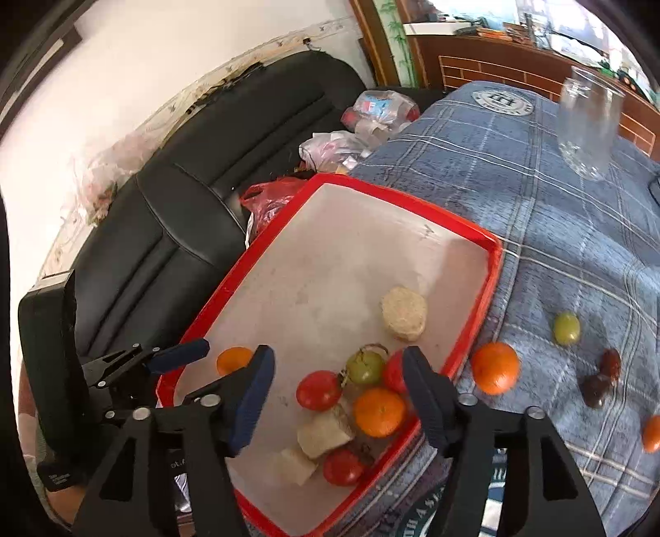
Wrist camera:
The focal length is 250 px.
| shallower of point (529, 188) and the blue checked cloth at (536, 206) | The blue checked cloth at (536, 206). |
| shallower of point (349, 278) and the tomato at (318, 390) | The tomato at (318, 390). |
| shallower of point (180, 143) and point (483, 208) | Point (483, 208). |
